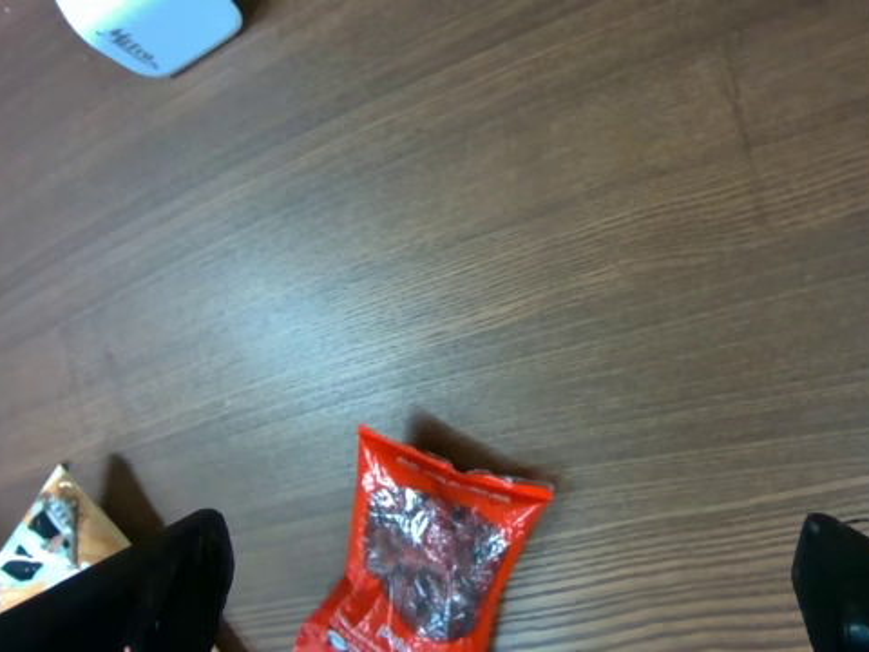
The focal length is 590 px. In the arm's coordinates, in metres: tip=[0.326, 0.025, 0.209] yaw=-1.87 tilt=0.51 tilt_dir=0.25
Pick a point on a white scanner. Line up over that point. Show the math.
White scanner: pixel (152, 35)
Where the gripper would land: (633, 394)
Offset right in the image ≈ -0.292 m
Offset up in the image ≈ 0.214 m
Image right, in the arm's axes = (cos(yaw), sin(yaw)) = (cos(-1.87), sin(-1.87)) = (-0.295, -0.956)
Image up, in the arm's axes = (-sin(yaw), cos(yaw)) = (0.956, -0.295)
Move = offset right × image right + offset up × image up = -0.292 × (-0.295, -0.956) + 0.214 × (0.956, -0.295) = (0.291, 0.216) m
New position = tip + move = (0.326, 0.025) + (0.291, 0.216) = (0.617, 0.241) m
Length of the move = √(0.291² + 0.216²) = 0.362 m
Lined up to begin with (within 0.02 m)? 0.362 ≥ 0.02, so no
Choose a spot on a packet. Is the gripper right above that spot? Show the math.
Packet: pixel (442, 518)
Where the gripper would land: (633, 394)
Offset right in the image ≈ -0.096 m
Offset up in the image ≈ -0.067 m
Image right, in the arm's axes = (cos(yaw), sin(yaw)) = (cos(-1.87), sin(-1.87)) = (-0.295, -0.956)
Image up, in the arm's axes = (-sin(yaw), cos(yaw)) = (0.956, -0.295)
Move = offset right × image right + offset up × image up = -0.096 × (-0.295, -0.956) + (-0.067) × (0.956, -0.295) = (-0.036, 0.112) m
New position = tip + move = (0.326, 0.025) + (-0.036, 0.112) = (0.290, 0.137) m
Length of the move = √((-0.036)² + 0.112²) = 0.118 m
Lined up (within 0.02 m)? 0.118 ≥ 0.02, so no
